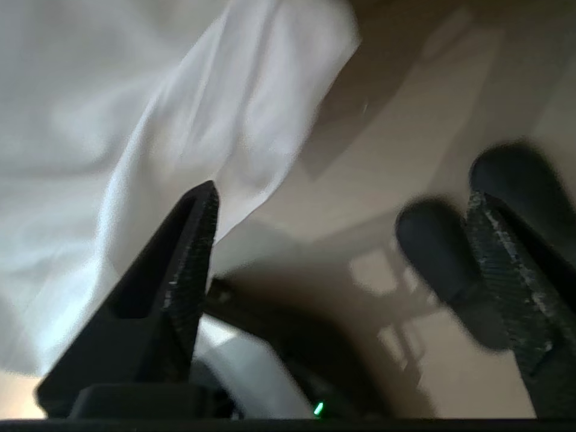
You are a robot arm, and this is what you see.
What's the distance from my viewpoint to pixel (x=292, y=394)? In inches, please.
~21.2 inches.
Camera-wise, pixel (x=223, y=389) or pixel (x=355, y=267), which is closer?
Pixel (x=223, y=389).
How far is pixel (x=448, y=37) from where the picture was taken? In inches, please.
~22.5 inches.
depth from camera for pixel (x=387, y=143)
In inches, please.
~25.1 inches.
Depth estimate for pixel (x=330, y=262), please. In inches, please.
~28.6 inches.
